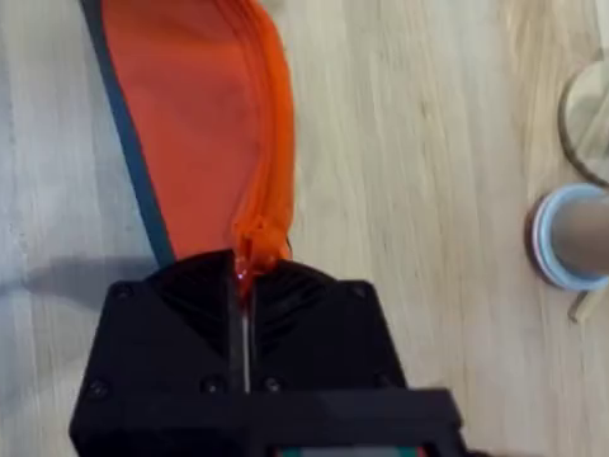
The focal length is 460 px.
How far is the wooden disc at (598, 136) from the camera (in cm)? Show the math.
Real size ≈ 9.8 cm
Edges: (598, 61), (598, 183)
Apparent size = 183 − 61 = 122 px
Distance = focal length × real size / apparent size = 460 × 9.8 / 122 = 37.0 cm
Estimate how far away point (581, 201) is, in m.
0.34
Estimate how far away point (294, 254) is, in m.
0.32
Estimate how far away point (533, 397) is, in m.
0.35
